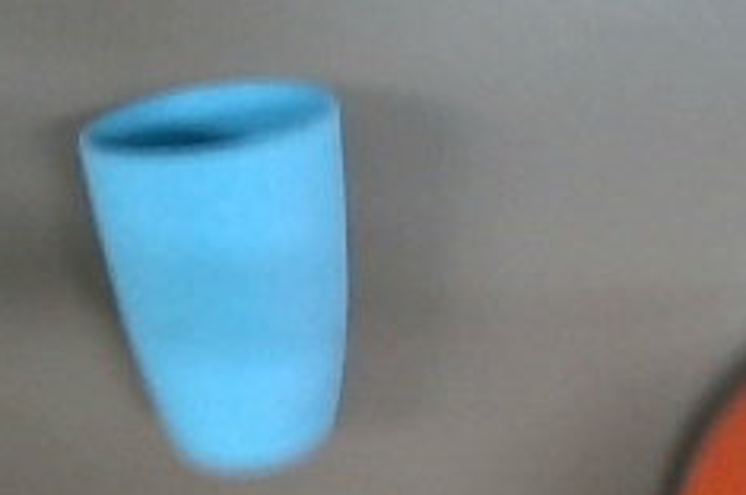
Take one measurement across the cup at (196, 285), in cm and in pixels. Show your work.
Actual span ≈ 7.0 cm
Opposite edges: (112, 297), (347, 264)
Span in the image = √((347 − 112)² + (297 − 264)²) = 237 px
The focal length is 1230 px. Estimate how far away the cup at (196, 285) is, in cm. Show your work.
Depth = focal length × actual span ÷ span in the image = 1230 × 7.0 ÷ 237 = 36.3 cm
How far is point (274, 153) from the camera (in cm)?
33.0
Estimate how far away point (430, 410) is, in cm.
40.4
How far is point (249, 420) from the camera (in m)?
0.362
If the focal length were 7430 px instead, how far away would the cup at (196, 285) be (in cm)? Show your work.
Depth = focal length × actual span ÷ span in the image = 7430 × 7.0 ÷ 237 = 219.5 cm
